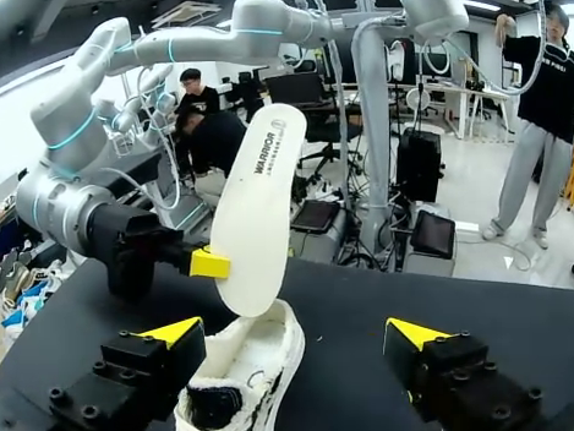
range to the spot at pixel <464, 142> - 116 in
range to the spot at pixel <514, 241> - 52 in
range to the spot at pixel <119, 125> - 46 in
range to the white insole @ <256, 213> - 11 in
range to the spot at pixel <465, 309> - 11 in
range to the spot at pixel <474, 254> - 52 in
